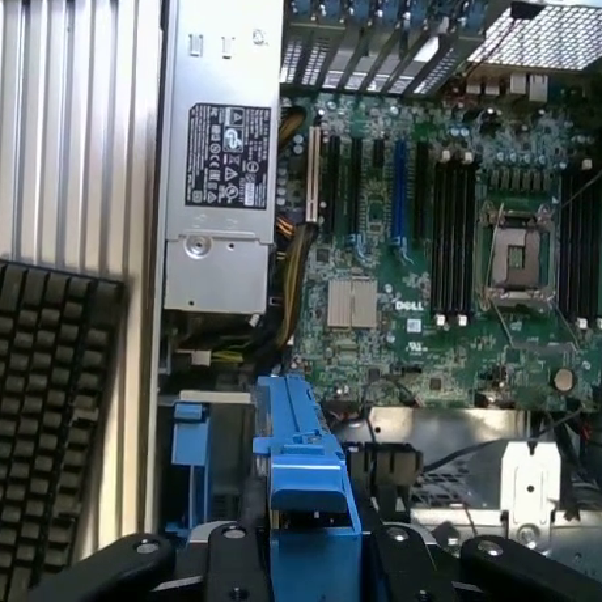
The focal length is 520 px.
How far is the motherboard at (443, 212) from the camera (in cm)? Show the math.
True span ≈ 28.5 cm
Opposite edges: (438, 405), (447, 102)
Apparent span = √((447 - 438)² + (405 - 102)²) = 303 px
Depth = focal length · true span / apparent span = 520 · 28.5 / 303 = 48.9 cm
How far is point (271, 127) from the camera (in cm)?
32.3
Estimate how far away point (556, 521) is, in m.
0.399
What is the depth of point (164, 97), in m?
0.317
